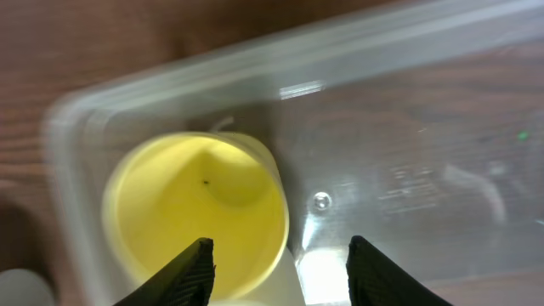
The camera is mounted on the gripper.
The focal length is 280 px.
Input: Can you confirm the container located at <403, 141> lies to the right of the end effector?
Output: Yes.
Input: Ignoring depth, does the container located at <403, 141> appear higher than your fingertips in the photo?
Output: Yes.
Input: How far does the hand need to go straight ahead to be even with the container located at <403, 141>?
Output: Approx. 10.6 centimetres.
